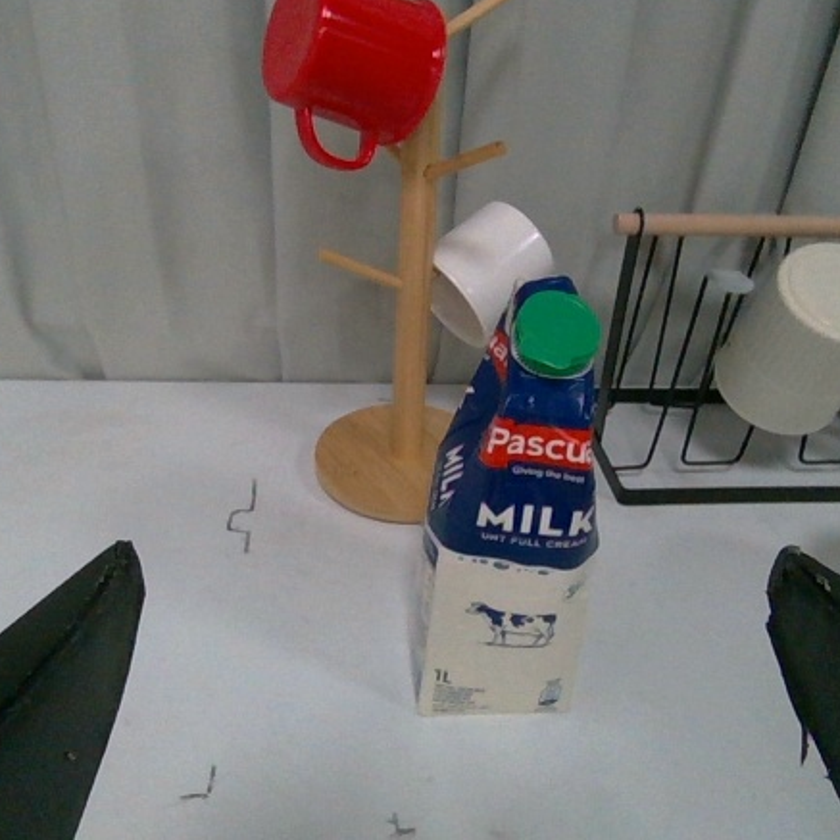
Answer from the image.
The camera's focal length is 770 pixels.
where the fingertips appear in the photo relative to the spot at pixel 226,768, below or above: above
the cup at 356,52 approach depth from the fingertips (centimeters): 31.3
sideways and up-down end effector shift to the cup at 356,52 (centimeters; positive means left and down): +1.5, -2.7
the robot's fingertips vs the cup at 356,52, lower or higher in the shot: lower
